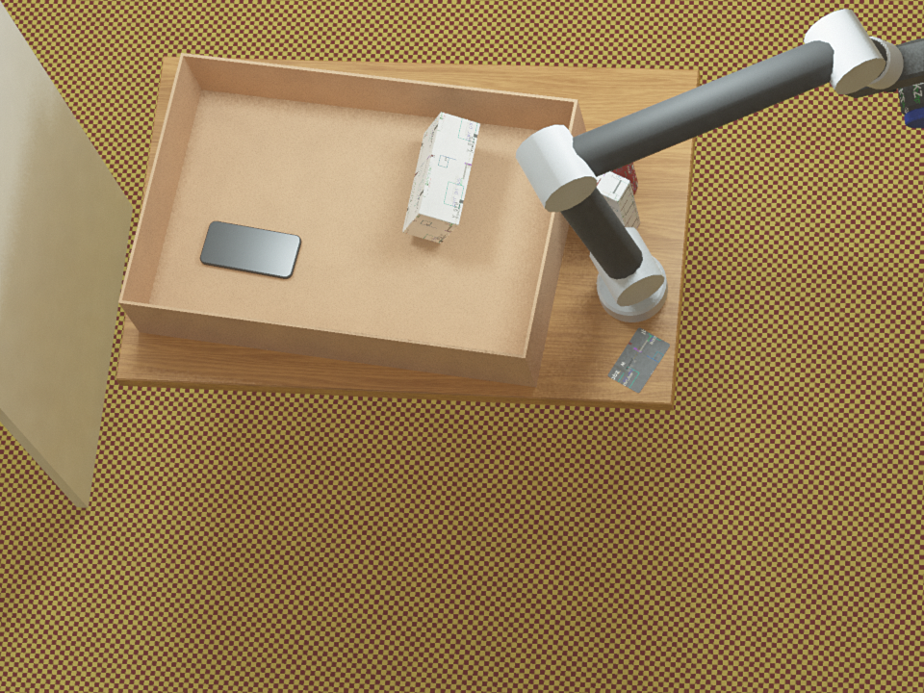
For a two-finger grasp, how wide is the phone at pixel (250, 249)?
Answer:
Roughly 0.07 m.
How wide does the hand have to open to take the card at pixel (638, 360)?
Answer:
Roughly 0.05 m.
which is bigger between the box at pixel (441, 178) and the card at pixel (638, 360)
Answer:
The box.
